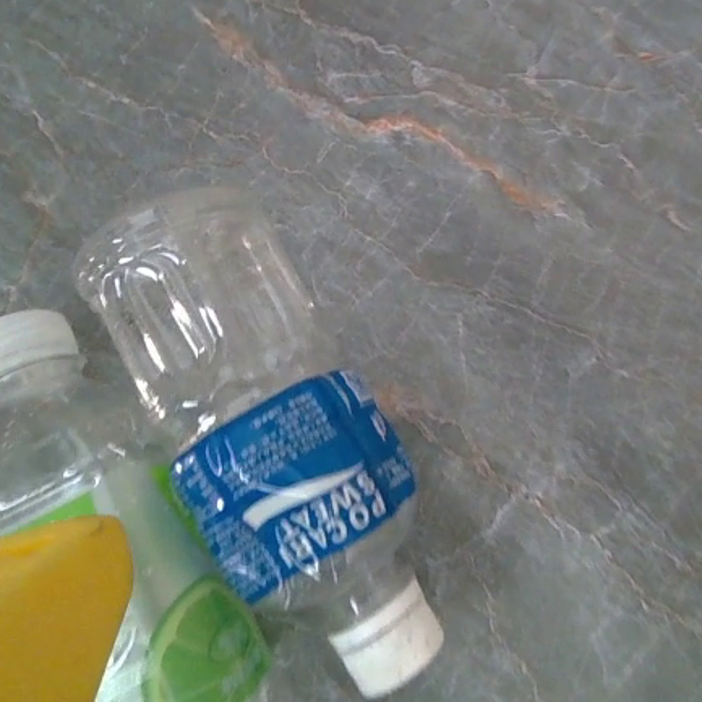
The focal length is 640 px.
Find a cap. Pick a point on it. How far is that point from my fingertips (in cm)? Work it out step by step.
Where the fingertips would meet: at (440, 546), depth ≈ 9.3 cm
Cap: at (393, 644), depth ≈ 18.1 cm
Ahead = object depth - fingertip depth = 18.1 - 9.3 = 8.8 cm
Right of the fingertips ≈ -1.3 cm
Down from the fingertips ≈ 6.1 cm
Total distance = √(ahead² + right² + down²) = √(8.8² + (-1.3)² + 6.1²) = 10.8 cm
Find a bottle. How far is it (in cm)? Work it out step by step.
Pixel: (292, 474)
Edge pixels: (180, 496), (369, 389)
Span in pixels = √((369 - 180)² + (496 - 389)²) = 217 px
True span ≈ 6.3 cm
Distance from the camera = focal length × true span / span in pixels = 640 × 6.3 / 217 = 18.6 cm
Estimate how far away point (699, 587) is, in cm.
23.2
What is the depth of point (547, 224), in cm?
25.8
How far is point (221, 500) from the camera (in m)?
0.17
